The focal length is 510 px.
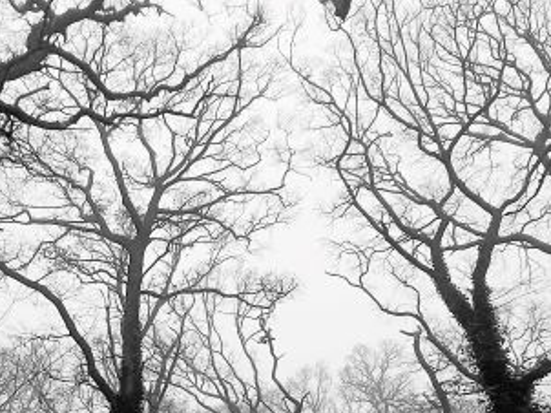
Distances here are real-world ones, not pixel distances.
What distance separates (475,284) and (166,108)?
7.60m

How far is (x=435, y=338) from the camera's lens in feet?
37.6

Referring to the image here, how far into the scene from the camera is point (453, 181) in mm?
11963

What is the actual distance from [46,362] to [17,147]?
28.0 ft

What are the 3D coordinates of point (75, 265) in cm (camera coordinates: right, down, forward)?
(-501, 154, 1207)

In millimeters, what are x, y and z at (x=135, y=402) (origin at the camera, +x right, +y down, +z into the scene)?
(-2948, 4138, 9874)

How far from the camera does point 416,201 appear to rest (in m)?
12.7

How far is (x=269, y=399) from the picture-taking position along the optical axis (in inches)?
806

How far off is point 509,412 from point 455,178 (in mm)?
5025

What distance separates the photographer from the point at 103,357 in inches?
528

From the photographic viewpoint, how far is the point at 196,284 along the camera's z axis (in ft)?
49.1

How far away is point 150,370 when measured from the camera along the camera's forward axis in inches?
564

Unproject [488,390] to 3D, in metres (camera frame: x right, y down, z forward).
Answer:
(4.19, 3.77, 10.24)

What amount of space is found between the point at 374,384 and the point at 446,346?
13.6 m

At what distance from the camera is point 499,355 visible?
417 inches

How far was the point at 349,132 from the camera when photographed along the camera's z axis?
12.8 meters
